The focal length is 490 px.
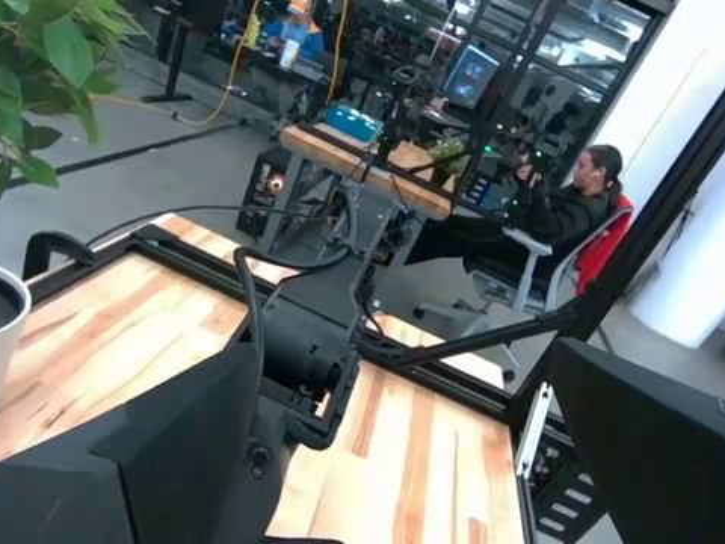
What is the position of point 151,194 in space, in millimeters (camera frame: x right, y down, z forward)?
(-1293, -477, 2981)

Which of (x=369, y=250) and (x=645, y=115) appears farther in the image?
(x=645, y=115)

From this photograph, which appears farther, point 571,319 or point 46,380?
point 571,319

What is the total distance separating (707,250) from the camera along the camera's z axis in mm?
4310

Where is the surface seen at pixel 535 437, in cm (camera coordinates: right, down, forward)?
(27.6, 26.4, 77.9)

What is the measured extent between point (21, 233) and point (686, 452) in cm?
262.9

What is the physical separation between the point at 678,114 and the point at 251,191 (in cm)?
344.1

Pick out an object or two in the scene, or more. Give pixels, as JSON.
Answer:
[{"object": "seated person", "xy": [579, 204]}]

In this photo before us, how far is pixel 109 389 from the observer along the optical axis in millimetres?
582

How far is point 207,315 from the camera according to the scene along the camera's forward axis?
0.782 m

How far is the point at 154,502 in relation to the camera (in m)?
0.065

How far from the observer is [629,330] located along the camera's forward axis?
14.709ft

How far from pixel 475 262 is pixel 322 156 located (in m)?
0.851

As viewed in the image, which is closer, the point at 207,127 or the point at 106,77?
the point at 106,77

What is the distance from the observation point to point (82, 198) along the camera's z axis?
261.1 cm

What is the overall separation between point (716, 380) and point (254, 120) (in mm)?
4853

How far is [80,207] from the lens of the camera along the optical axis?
2533 millimetres

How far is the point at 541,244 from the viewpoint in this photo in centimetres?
217.2
